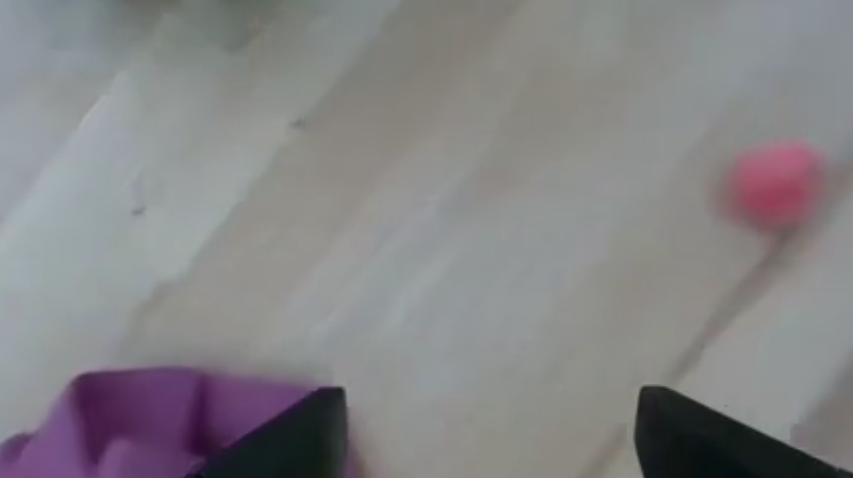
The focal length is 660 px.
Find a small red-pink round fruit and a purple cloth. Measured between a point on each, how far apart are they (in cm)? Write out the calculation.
Small red-pink round fruit: pixel (778, 169), depth ≈ 23.1 cm
Purple cloth: pixel (139, 422), depth ≈ 25.1 cm
Gap across the image ≈ 25.2 cm
Depth gap = 25.1 - 23.1 = 2.0 cm
Total distance = √(gap across the image² + depth gap²) = √(25.2² + 2.0²) = 25.3 cm
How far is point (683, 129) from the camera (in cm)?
26.0
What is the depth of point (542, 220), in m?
0.267
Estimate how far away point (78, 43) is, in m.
0.322
